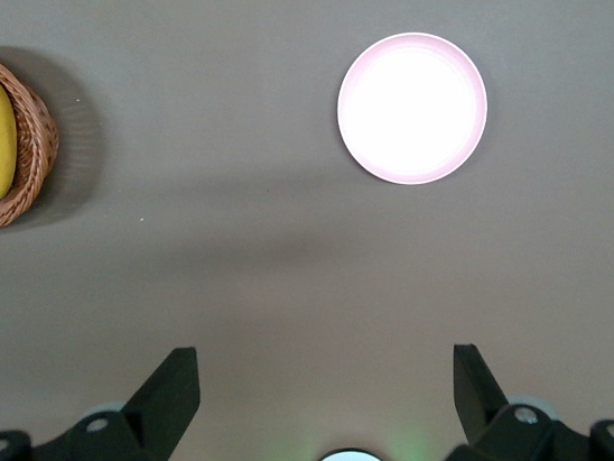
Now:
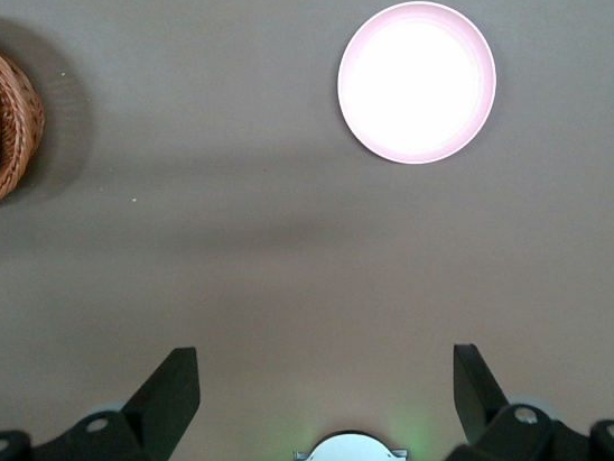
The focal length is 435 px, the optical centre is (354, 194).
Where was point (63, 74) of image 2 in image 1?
[78, 100]
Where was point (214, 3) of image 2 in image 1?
[221, 34]
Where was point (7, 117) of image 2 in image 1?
[24, 140]
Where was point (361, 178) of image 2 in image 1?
[360, 199]
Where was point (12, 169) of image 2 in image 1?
[28, 190]
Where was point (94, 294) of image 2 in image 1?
[101, 311]
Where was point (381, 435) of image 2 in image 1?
[380, 453]
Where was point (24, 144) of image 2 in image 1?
[40, 166]
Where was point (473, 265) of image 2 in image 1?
[469, 282]
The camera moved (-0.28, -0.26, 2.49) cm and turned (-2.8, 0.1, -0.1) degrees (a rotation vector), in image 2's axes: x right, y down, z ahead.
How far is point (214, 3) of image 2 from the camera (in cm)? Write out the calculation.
In image 1: (221, 34)
Lens distortion: small
With the camera's turn undone = (221, 34) rotated by (2.8, -0.1, 0.1) degrees = (218, 9)
Disparity in y = 9 - 3 = 6 px, too small to triangulate
Estimated depth ~ 53.8 cm
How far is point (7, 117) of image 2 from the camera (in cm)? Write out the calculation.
In image 1: (24, 140)
Lens distortion: small
With the camera's turn undone = (24, 140) rotated by (2.8, -0.1, 0.1) degrees = (20, 118)
Disparity in x = 20 - 7 = 13 px
Pixels from centre = 20 - 354 = -334 px
Depth = (focal length * move right - pixels from centre * move ahead) / disparity = (435 * (-0.28) - (-334) * 2.49) / 13 = (-121.8 - (-831.66)) / 13 = 709.86 / 13 = 54.6 cm
